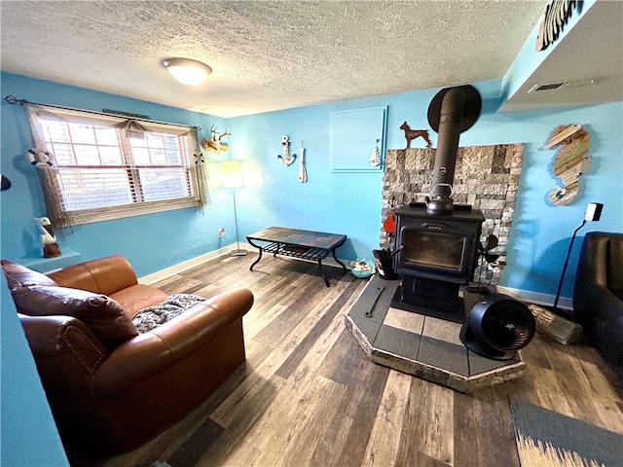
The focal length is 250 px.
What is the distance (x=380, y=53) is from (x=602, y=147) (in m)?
2.13

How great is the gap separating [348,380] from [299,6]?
2249mm

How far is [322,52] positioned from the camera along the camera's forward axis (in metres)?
1.75

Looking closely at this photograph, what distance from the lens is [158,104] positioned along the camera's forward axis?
3.04m

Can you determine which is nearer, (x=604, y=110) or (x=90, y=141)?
(x=604, y=110)

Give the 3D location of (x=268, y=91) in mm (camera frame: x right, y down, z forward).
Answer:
(-468, -1529, 2648)

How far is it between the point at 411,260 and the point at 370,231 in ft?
3.62

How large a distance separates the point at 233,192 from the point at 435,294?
340 cm

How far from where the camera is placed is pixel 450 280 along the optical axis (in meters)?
1.98

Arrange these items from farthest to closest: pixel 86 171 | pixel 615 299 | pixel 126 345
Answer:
pixel 86 171 → pixel 615 299 → pixel 126 345

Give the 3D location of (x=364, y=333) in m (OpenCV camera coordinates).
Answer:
(0.42, 0.79, 1.95)

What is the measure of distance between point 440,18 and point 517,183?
1811mm

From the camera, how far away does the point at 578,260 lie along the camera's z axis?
2250 mm

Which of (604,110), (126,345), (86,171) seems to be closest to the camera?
(126,345)

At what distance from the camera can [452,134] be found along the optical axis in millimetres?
2131

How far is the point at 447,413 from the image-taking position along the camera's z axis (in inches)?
57.1

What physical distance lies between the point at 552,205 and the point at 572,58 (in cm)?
158

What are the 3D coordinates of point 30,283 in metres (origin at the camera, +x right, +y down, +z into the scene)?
(-1.46, 0.26, 1.28)

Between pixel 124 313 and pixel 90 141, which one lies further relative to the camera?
pixel 90 141

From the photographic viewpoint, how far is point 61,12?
1275 millimetres

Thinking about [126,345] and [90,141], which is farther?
[90,141]

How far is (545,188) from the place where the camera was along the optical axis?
2357 millimetres

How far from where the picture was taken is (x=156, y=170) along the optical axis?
3.13 meters
